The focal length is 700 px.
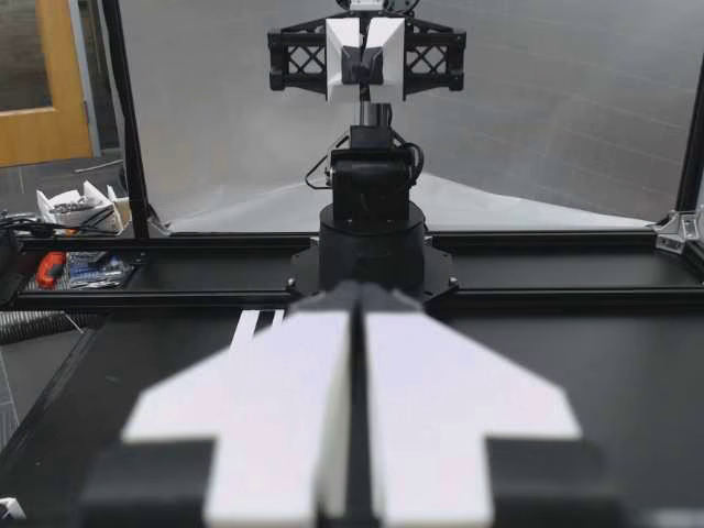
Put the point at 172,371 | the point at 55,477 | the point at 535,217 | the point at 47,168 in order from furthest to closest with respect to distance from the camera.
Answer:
the point at 47,168, the point at 535,217, the point at 172,371, the point at 55,477

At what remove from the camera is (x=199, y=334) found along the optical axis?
2.413ft

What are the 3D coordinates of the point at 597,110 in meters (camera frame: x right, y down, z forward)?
(0.360, -0.237, 1.011)

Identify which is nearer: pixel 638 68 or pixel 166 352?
pixel 166 352

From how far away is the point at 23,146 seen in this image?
3.14 metres

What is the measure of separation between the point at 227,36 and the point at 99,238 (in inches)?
12.83

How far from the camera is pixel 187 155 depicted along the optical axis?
1.01 meters

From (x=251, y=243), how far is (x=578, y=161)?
1.662 feet

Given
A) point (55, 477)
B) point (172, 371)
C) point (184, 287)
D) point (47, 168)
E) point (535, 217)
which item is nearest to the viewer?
point (55, 477)

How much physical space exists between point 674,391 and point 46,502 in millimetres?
539

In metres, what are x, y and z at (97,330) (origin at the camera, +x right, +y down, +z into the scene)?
(-0.270, 0.061, 0.752)

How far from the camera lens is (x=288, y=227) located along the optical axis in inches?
39.36

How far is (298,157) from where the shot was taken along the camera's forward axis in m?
1.09

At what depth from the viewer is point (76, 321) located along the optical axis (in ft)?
2.74

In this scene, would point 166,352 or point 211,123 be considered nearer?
point 166,352

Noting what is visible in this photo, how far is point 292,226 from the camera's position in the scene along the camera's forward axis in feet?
3.28

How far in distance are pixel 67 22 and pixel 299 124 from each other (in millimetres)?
2432

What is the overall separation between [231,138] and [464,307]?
1.502ft

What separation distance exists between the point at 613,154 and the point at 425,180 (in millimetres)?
293

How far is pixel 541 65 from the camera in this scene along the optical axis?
1.01 m

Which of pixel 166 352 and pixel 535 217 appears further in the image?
pixel 535 217

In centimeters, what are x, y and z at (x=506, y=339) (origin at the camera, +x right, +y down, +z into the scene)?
(16.2, 6.7, 71.9)

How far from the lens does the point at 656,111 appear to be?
97.8 cm
